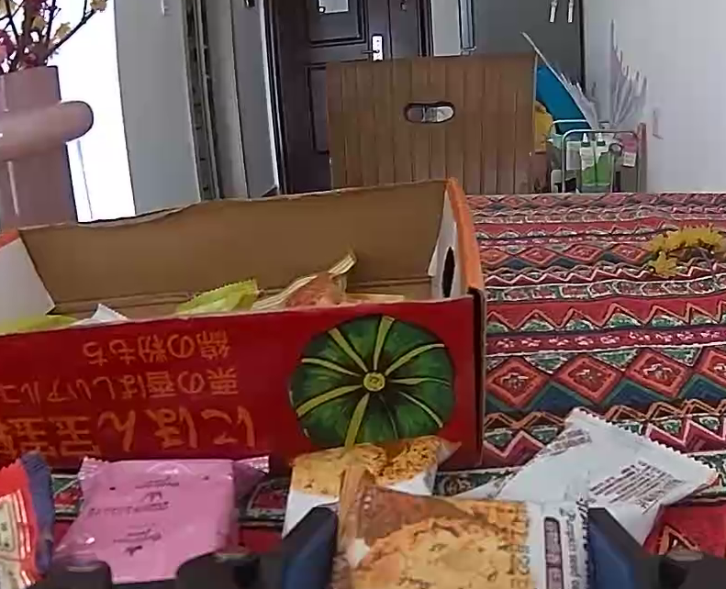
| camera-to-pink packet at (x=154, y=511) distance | 0.208 metres. |
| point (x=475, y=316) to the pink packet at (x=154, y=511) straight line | 0.125 metres. |
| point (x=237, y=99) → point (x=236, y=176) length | 0.491 metres. |
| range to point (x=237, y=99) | 4.012 metres. |
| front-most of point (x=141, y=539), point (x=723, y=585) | Point (x=723, y=585). |
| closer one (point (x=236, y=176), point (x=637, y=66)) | Point (x=637, y=66). |
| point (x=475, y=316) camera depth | 0.229 metres. |
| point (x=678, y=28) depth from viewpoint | 1.553 metres. |
